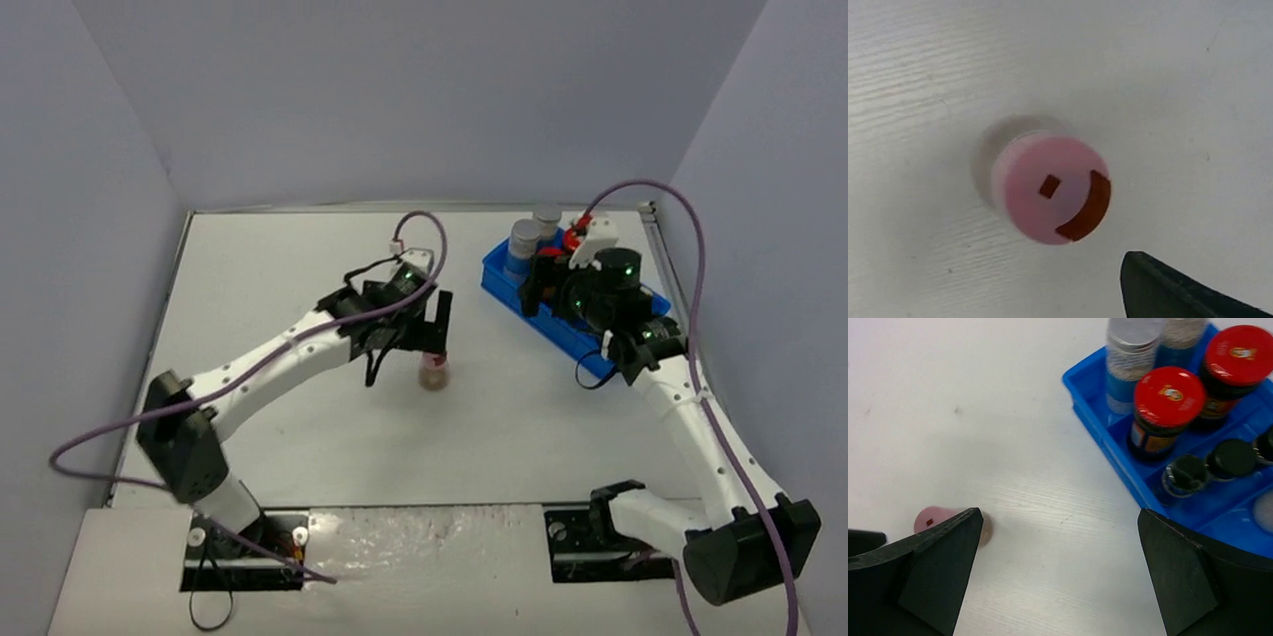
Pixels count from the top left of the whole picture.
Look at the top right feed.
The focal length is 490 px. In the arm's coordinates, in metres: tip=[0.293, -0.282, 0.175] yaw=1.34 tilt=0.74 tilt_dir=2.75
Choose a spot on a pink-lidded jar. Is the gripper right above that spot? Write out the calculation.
Pink-lidded jar: pixel (1053, 191)
Where the gripper would land: (952, 195)
Error right in the image ≈ 0.036 m
Error up in the image ≈ 0.015 m
Image right, in the arm's axes = (cos(yaw), sin(yaw)) = (cos(1.34), sin(1.34)) = (0.229, 0.973)
Image up, in the arm's axes = (-sin(yaw), cos(yaw)) = (-0.973, 0.229)
Move = error right * image right + error up * image up = 0.036 * (0.229, 0.973) + 0.015 * (-0.973, 0.229) = (-0.006, 0.038) m
Target = tip + move = (0.293, -0.282) + (-0.006, 0.038) = (0.287, -0.244) m
Length of the move = sqrt((-0.006)^2 + 0.038^2) = 0.038 m
Lined up (within 0.02 m)? 0.038 >= 0.02, so no
